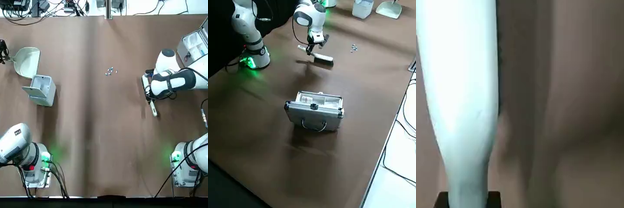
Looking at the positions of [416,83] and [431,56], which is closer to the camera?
[431,56]

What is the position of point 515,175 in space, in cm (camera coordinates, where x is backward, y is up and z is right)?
(-20.3, -5.8, -0.4)

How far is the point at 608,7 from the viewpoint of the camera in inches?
6.70

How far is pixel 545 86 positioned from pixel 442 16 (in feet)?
0.30

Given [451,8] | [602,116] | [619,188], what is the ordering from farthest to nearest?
[619,188], [602,116], [451,8]

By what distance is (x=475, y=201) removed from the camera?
12.5 cm

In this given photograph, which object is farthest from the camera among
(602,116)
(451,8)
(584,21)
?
(602,116)

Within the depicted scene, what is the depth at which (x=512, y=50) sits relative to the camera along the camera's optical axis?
173 mm

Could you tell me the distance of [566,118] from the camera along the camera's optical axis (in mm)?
191

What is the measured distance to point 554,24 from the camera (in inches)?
6.70

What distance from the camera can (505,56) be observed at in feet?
0.57

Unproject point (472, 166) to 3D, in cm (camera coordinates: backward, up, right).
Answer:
(-12.6, -3.2, -2.4)

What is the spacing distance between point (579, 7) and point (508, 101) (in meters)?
0.08

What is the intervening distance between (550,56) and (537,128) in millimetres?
54

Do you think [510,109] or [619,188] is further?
[619,188]

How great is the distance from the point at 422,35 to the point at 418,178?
0.13 m

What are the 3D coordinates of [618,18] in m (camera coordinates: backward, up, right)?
(-0.173, 0.054, 0.062)

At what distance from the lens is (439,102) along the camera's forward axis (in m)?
0.12

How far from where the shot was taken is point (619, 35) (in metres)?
0.18

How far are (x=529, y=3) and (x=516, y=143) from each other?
9.8cm

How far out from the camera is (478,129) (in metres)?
0.13

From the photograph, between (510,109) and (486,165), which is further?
(510,109)

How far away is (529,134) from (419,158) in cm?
8.9
